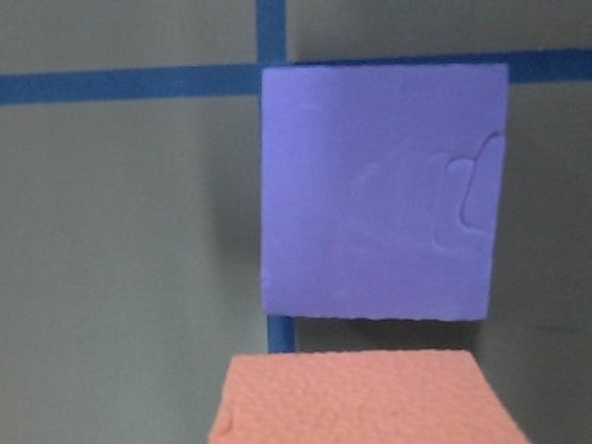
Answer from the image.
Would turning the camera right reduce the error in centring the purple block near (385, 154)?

yes

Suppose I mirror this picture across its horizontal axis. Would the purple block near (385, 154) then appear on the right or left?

right

